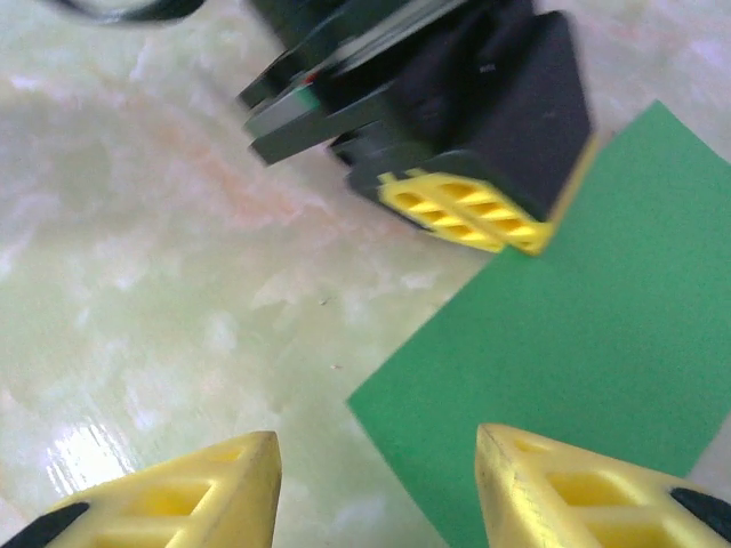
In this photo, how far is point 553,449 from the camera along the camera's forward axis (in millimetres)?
78

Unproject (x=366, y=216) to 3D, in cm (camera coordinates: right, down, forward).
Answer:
(-0.1, -2.5, 19.1)

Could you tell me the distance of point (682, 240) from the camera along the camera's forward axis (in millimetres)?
178

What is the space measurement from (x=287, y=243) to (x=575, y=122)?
0.114 metres

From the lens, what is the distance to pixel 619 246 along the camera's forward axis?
0.174 metres

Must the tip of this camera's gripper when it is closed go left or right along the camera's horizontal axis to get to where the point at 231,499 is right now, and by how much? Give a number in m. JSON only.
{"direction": "left", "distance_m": 0.022}

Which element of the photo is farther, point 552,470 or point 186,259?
point 186,259

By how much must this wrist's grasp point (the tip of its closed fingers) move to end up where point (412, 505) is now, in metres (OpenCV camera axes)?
(0.013, 0.038, 0.050)

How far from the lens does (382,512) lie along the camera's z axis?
0.466 ft

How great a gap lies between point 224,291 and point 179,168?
0.222 ft

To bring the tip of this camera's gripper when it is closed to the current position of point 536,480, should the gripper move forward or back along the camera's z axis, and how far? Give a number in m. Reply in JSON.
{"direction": "back", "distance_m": 0.025}

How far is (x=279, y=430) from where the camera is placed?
153mm

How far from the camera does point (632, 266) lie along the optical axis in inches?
6.73

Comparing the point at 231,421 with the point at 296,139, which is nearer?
the point at 296,139

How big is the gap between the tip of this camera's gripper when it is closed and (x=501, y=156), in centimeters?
7.1

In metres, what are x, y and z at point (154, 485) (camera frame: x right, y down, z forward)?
(-0.034, 0.034, 0.071)

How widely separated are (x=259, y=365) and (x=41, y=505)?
8.0 centimetres

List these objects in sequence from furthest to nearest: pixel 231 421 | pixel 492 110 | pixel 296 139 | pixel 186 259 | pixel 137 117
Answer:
pixel 137 117, pixel 186 259, pixel 231 421, pixel 296 139, pixel 492 110

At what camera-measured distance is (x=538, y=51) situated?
11.2 centimetres

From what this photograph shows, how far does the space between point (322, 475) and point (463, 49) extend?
0.434 feet

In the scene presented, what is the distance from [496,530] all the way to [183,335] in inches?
5.09

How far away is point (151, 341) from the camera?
0.166 m

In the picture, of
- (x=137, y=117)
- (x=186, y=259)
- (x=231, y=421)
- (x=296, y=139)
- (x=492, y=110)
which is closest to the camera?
(x=492, y=110)

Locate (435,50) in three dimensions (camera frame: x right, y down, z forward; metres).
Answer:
(0.015, -0.049, 0.097)

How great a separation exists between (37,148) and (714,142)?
1.054ft

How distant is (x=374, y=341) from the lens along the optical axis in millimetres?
167

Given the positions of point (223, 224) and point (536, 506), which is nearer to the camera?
point (536, 506)
